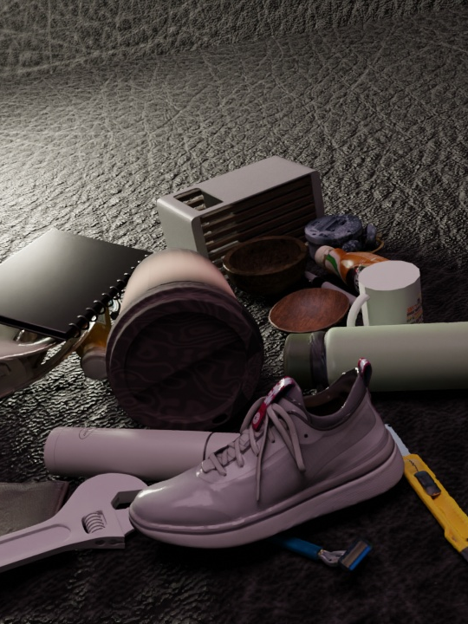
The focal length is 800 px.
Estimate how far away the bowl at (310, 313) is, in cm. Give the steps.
Opposite edges: (268, 313), (351, 304)
Physical size across the line of sight ≈ 11.0 cm
Size in the image = √((351 − 268)² + (313 − 304)²) = 83 px
Distance = focal length × physical size ÷ size in the image = 800 × 11.0 ÷ 83 = 106.0 cm
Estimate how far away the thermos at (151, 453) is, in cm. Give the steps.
Opposite edges: (48, 435), (231, 442)
Physical size across the line of sight ≈ 19.1 cm
Size in the image = √((231 − 48)² + (442 − 435)²) = 183 px
Distance = focal length × physical size ÷ size in the image = 800 × 19.1 ÷ 183 = 83.5 cm
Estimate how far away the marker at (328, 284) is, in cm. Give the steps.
Opposite edges: (306, 272), (356, 298)
Physical size across the line of sight ≈ 7.9 cm
Size in the image = √((356 − 306)² + (298 − 272)²) = 56 px
Distance = focal length × physical size ÷ size in the image = 800 × 7.9 ÷ 56 = 112.9 cm
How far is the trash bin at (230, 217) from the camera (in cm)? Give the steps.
Opposite edges: (163, 237), (321, 185)
Physical size across the line of sight ≈ 26.2 cm
Size in the image = √((321 − 163)² + (237 − 185)²) = 166 px
Distance = focal length × physical size ÷ size in the image = 800 × 26.2 ÷ 166 = 126.3 cm
